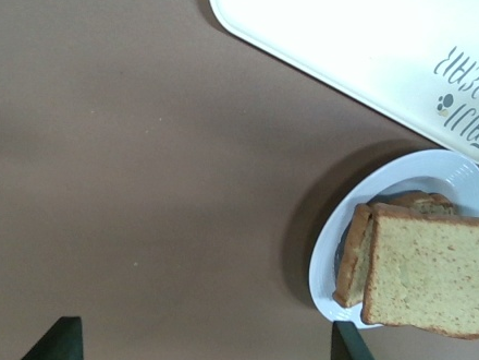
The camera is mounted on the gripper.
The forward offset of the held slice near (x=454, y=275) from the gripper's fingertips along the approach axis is 0.22 m.
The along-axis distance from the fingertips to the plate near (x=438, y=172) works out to 0.26 m.
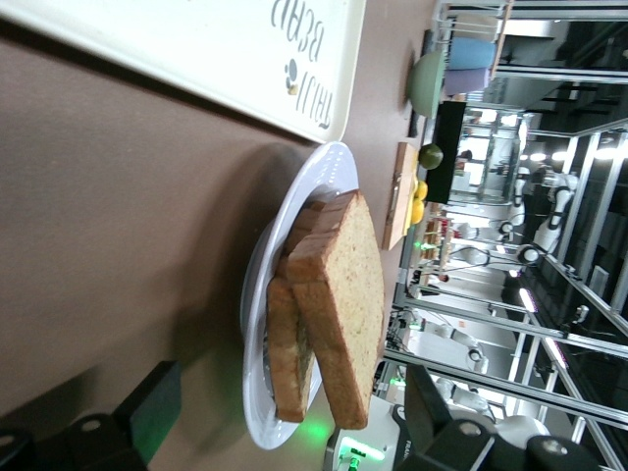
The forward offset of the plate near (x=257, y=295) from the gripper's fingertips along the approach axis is 0.03 m.
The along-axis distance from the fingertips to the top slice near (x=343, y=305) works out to 0.05 m.
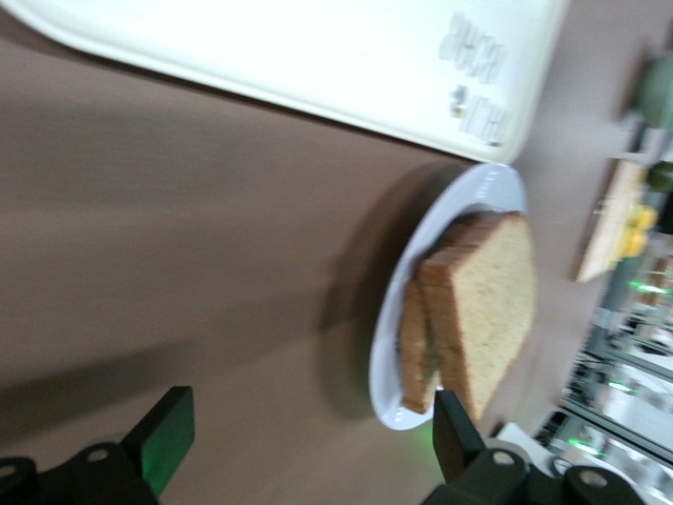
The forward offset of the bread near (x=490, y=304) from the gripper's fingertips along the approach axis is 0.11 m.
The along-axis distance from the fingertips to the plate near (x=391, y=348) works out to 0.11 m.
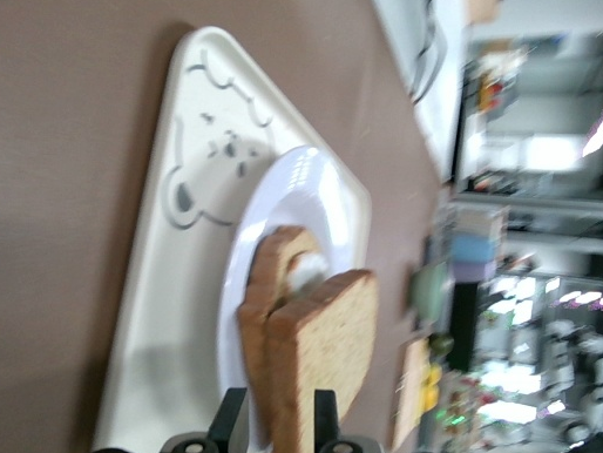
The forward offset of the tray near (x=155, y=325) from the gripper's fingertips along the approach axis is 0.08 m.
